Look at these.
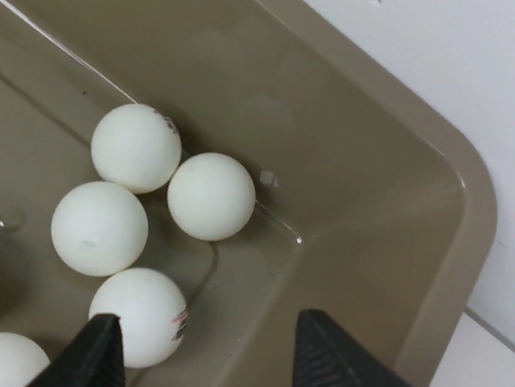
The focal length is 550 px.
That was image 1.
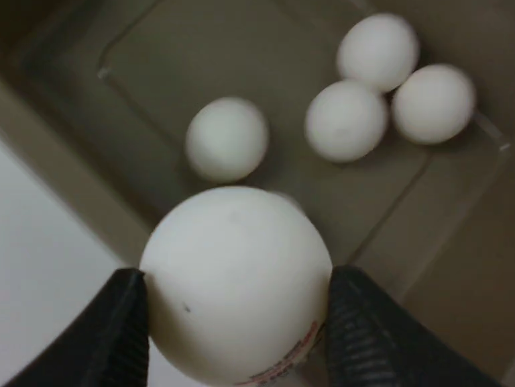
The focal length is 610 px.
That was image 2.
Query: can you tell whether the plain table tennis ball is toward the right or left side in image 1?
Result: Left
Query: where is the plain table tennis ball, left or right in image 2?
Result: Right
